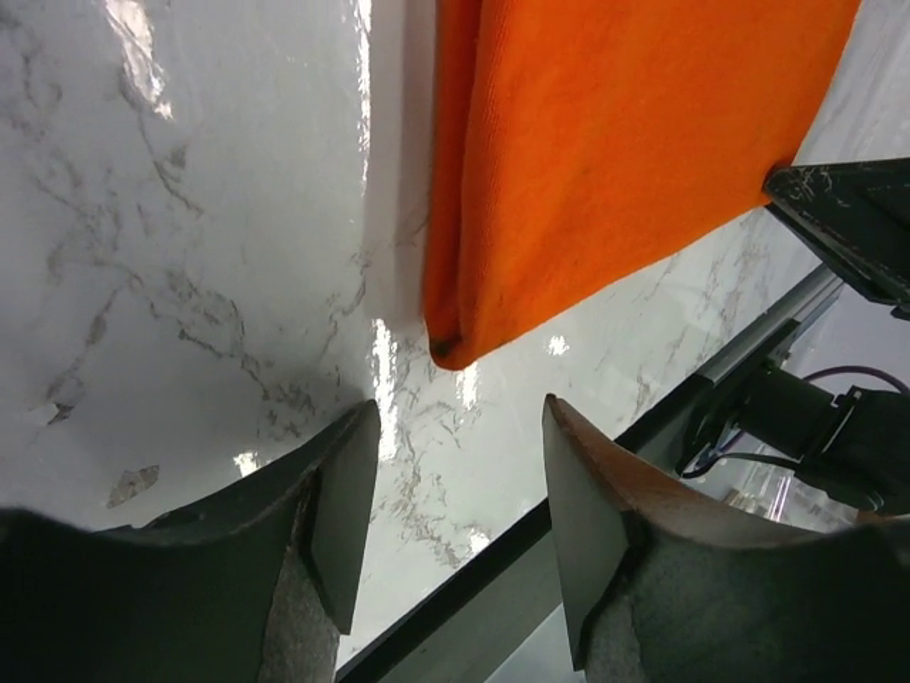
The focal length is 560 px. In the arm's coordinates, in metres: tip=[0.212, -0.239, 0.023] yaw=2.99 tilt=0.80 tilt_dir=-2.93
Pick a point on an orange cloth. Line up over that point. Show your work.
Orange cloth: at (607, 131)
Going straight down, the gripper lands at: (413, 382)
Error right in the picture ≈ 0.055 m
Error up in the picture ≈ 0.063 m
Picture right, in the arm's axes = (cos(yaw), sin(yaw)) = (cos(2.99), sin(2.99)) = (-0.989, 0.151)
Picture up, in the arm's axes = (-sin(yaw), cos(yaw)) = (-0.151, -0.989)
Move = error right · picture right + error up · picture up = 0.055 · (-0.989, 0.151) + 0.063 · (-0.151, -0.989) = (-0.064, -0.054) m
New position = tip + move = (0.212, -0.239) + (-0.064, -0.054) = (0.148, -0.293) m
Length of the move = √((-0.064)² + (-0.054)²) = 0.084 m
Already lined up (within 0.02 m)? 0.084 ≥ 0.02, so no
